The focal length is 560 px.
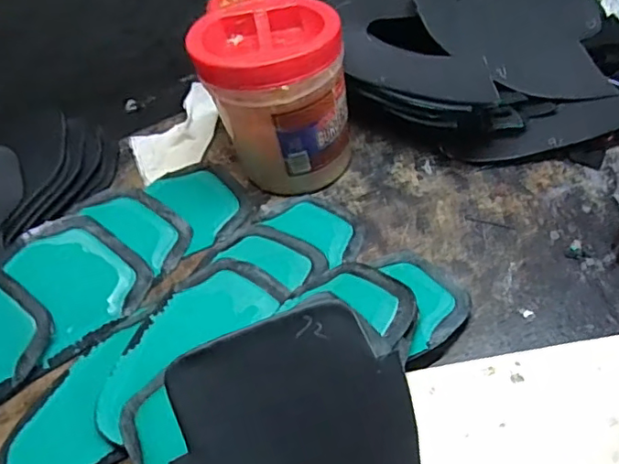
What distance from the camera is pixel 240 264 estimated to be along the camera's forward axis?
48.4 cm

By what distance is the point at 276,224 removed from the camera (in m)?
0.521

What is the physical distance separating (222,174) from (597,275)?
14.40 inches

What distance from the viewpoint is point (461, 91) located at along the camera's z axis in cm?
48.2

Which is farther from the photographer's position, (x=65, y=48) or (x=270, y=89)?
(x=65, y=48)

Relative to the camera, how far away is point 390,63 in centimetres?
53.1

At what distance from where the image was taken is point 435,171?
0.534m

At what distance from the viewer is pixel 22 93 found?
2.104 ft

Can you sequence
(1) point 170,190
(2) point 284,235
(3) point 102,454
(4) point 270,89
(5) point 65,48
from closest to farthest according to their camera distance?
(3) point 102,454, (4) point 270,89, (2) point 284,235, (1) point 170,190, (5) point 65,48

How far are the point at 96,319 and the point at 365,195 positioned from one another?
25.3 cm

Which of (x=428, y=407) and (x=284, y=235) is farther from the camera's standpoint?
(x=284, y=235)

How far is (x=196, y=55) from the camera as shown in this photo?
47.0 cm

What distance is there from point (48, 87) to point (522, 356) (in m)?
0.548

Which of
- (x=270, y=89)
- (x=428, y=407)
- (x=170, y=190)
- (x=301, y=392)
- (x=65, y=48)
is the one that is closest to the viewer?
(x=301, y=392)

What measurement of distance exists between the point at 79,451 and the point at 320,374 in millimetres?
245

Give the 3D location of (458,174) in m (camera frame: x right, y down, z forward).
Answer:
(0.144, -0.055, 0.527)

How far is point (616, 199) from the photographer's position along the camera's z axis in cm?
47.0

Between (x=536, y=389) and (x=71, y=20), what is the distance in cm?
55.7

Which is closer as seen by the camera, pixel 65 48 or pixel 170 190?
pixel 170 190

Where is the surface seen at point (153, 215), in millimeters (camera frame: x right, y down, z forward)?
(-136, -12, 539)

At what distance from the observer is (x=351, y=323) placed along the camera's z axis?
25.4 centimetres

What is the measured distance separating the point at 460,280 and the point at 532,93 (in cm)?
20.3

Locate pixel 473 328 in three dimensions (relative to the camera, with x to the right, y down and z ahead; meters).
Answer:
(0.129, 0.075, 0.418)
